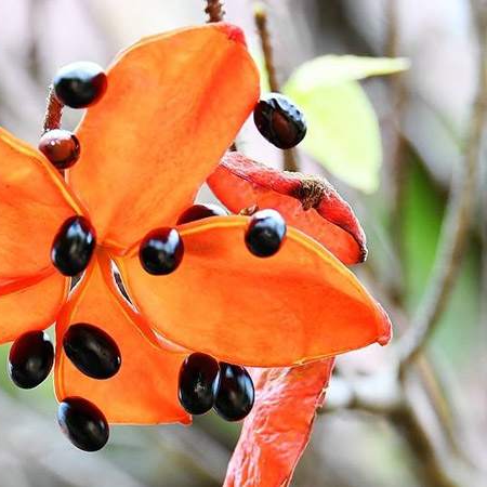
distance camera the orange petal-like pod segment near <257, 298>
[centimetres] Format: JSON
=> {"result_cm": 31.2}
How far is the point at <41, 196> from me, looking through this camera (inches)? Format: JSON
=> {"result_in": 11.9}
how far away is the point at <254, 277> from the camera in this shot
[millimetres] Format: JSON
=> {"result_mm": 311}
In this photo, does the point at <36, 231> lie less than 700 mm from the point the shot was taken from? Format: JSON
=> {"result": true}
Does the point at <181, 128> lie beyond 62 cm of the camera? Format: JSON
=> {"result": false}
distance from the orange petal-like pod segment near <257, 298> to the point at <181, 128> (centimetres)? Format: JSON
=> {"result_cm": 4.0}
